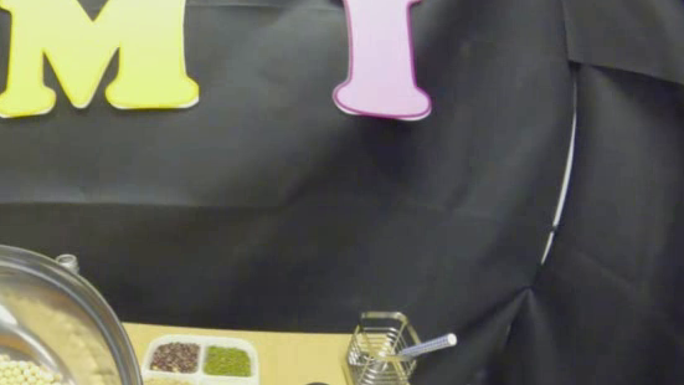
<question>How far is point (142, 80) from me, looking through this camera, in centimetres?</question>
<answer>57.0 cm.</answer>
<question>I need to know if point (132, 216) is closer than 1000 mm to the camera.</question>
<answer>yep</answer>
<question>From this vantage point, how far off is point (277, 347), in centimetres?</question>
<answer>54.5 cm, roughly.</answer>
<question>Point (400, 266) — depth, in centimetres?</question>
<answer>About 74.0 cm from the camera.</answer>
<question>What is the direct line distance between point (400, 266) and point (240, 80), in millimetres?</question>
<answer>About 462 mm, straight-line.</answer>
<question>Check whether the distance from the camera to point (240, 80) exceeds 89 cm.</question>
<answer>nope</answer>
